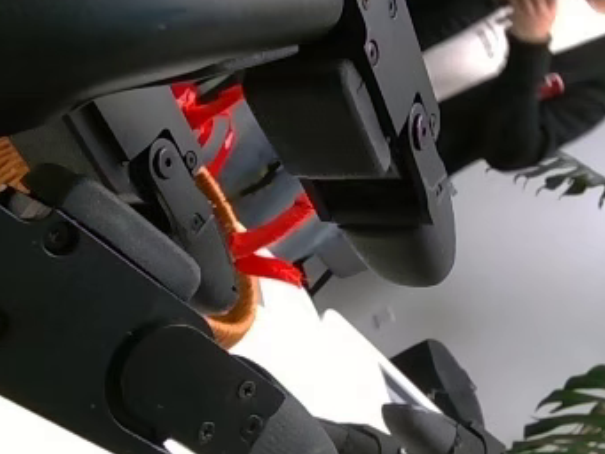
Q1. Tell me which of point x=557, y=210 and point x=282, y=320 sits nearer to the lens. Tell me briefly.
A1. Point x=282, y=320, it seems.

Q2. Tell me which of point x=105, y=417 and point x=581, y=206 sits nearer to the lens. Tell me briefly.
A2. Point x=105, y=417, it seems.

Q3. Tell me which of point x=545, y=245 and point x=361, y=366 sits nearer to the lens. Tell me briefly.
A3. Point x=361, y=366, it seems.

